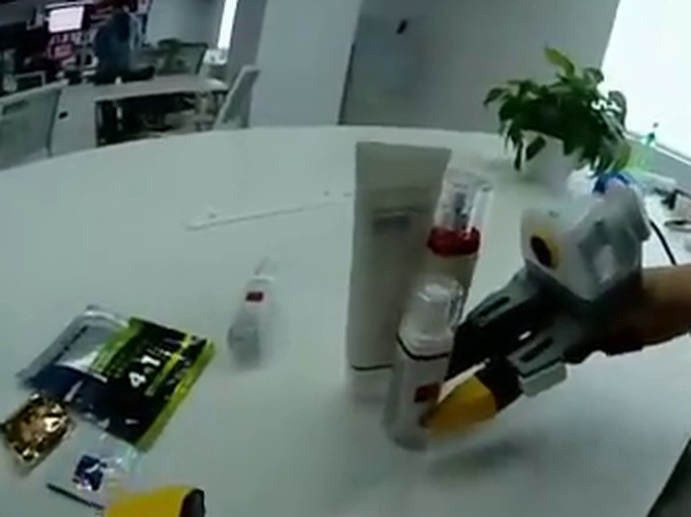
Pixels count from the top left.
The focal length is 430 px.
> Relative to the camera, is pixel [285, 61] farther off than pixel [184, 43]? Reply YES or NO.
NO.
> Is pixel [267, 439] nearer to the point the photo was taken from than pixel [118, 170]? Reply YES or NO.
YES.
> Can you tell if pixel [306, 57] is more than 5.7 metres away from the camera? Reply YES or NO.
NO.
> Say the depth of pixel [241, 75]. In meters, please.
Roughly 1.8 metres.
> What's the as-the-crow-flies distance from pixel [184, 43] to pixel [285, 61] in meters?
Roughly 1.4 metres.
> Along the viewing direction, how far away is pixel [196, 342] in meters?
Roughly 0.3 metres.
